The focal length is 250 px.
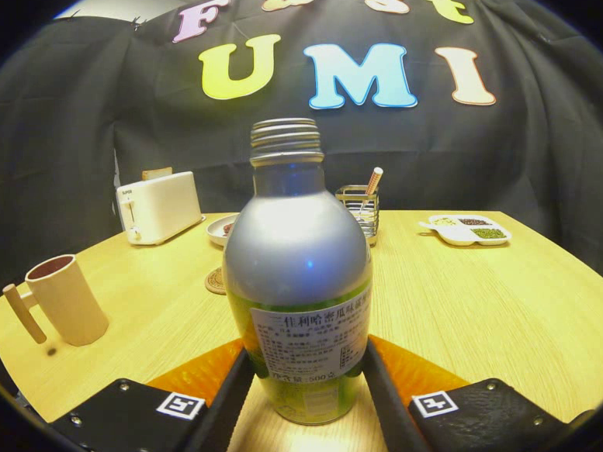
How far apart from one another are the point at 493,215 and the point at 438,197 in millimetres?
197

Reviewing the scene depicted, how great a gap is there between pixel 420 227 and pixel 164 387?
487mm

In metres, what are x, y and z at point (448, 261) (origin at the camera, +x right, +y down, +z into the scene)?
(0.207, 0.055, 0.311)

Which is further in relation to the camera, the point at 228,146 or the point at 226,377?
the point at 228,146

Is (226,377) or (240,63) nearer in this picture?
(226,377)

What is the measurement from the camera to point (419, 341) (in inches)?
6.99

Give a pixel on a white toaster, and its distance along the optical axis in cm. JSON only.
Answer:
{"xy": [159, 206], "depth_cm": 52.5}

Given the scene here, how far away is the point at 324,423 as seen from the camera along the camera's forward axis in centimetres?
11.4

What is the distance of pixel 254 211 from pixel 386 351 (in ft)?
0.34

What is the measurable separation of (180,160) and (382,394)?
38.45 inches

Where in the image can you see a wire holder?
(361, 210)

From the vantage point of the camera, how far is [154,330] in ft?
0.74

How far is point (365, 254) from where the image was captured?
0.10 m

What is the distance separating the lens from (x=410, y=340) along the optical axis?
18.2 centimetres

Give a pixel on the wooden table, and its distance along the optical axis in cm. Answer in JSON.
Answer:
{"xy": [504, 315], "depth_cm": 17.4}

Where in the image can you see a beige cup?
[64,301]

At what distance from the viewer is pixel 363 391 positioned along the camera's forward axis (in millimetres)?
139

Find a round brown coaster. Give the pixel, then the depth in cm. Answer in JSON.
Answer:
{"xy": [213, 281], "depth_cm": 32.8}

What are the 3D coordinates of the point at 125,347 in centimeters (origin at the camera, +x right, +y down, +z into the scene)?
(-19.7, 14.9, 19.7)

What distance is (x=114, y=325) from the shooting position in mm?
238

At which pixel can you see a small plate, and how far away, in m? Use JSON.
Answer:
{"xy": [217, 227], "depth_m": 0.545}

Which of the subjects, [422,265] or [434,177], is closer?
[422,265]

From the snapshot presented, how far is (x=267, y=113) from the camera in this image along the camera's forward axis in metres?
0.72
